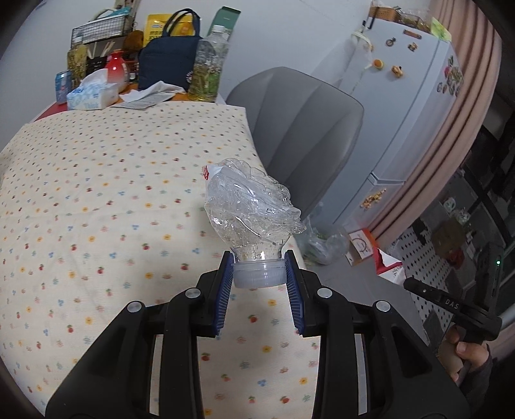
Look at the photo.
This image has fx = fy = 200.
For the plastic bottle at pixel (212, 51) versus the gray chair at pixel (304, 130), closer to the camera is the plastic bottle.
